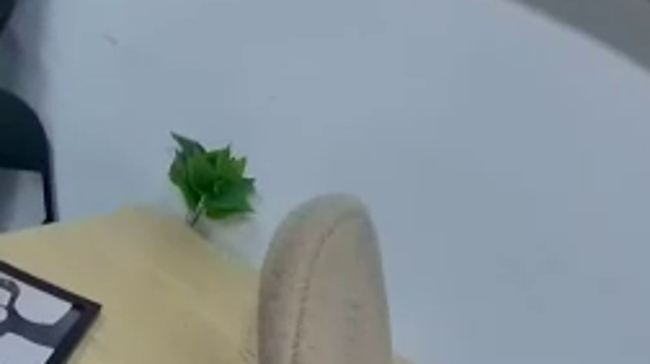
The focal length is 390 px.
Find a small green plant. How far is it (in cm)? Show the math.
Pixel: (217, 189)
Edge pixels: (173, 182), (246, 168)
Size in the image = sqrt((246 - 173)**2 + (182 - 168)**2) = 74 px
Physical size ~ 13.9 cm
Distance = focal length * physical size / size in the image = 390 * 13.9 / 74 = 73.3 cm
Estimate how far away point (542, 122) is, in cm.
51.3
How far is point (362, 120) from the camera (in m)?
0.619
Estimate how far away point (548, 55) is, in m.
0.499
